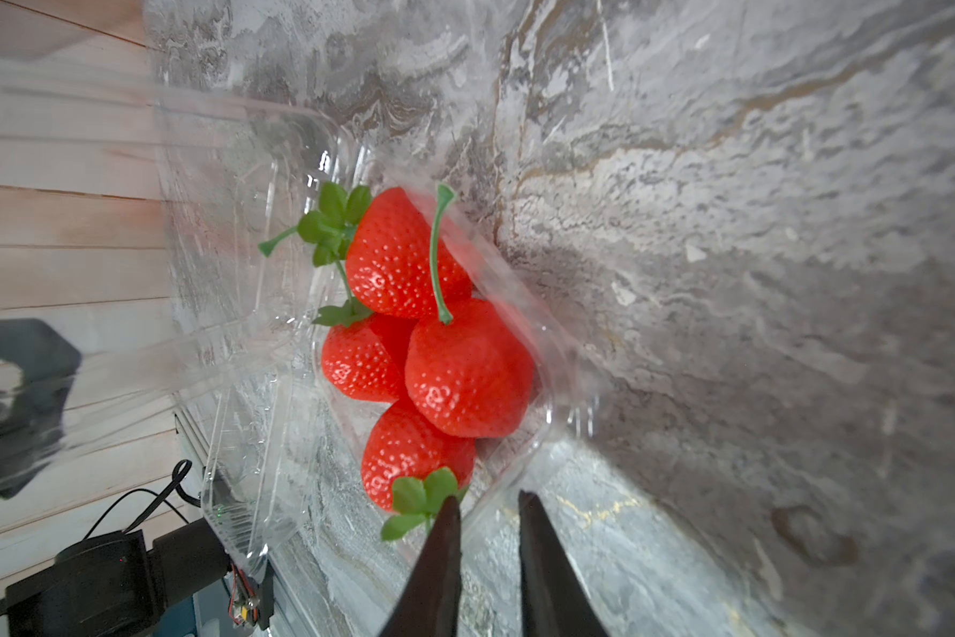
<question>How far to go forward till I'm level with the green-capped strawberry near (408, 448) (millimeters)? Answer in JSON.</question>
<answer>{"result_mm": 20}</answer>
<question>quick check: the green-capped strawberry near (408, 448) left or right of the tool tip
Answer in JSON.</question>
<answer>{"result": "left"}</answer>
